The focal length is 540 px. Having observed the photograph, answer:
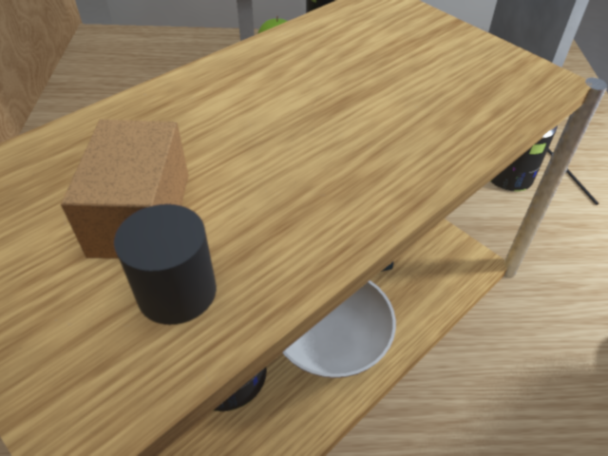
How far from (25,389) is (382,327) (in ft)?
1.245

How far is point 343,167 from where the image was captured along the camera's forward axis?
397 mm

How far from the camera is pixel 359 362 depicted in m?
0.573

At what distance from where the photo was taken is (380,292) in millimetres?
596

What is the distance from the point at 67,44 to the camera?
1034 millimetres

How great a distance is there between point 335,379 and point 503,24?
2.056ft

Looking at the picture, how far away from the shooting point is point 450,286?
65.2 centimetres

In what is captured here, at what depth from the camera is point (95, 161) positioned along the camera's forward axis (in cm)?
32.7

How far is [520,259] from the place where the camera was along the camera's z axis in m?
0.652

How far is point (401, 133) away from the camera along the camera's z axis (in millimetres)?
424

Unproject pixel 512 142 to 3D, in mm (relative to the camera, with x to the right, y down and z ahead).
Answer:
(164, -67, 418)

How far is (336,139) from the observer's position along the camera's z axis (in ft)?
1.374

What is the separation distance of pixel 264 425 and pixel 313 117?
0.306 m

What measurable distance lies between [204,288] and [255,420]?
28.9 cm

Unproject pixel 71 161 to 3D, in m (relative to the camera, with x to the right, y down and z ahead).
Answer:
(-0.165, -0.047, 0.399)

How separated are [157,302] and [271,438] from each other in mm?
295

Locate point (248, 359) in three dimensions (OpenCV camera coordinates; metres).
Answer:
(-0.030, 0.071, 0.295)
